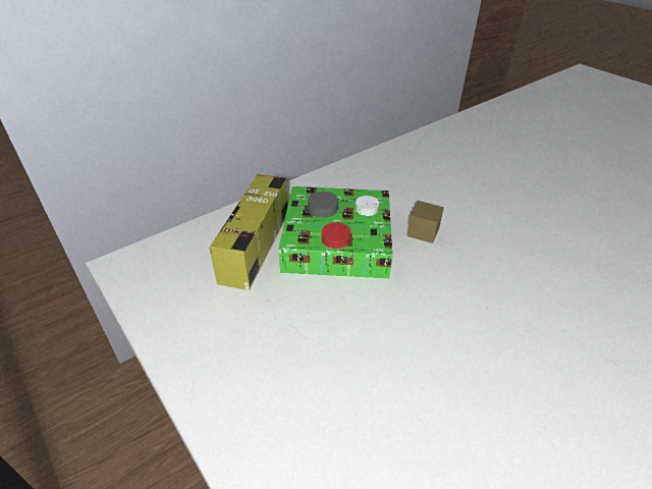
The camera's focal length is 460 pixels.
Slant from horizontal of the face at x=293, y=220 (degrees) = 0
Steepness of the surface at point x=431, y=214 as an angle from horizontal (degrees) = 1
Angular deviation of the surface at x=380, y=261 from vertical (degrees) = 0
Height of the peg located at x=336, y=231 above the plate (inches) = 0.5
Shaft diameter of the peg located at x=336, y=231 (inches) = 1.5
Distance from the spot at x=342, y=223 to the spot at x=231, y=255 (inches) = 6.2
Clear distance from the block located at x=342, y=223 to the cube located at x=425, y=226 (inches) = 1.1
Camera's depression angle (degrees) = 41
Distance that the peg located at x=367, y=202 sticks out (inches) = 0.4
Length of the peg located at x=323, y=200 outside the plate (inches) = 0.6
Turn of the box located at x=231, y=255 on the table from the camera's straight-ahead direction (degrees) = 13
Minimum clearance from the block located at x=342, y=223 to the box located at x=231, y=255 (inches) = 0.2
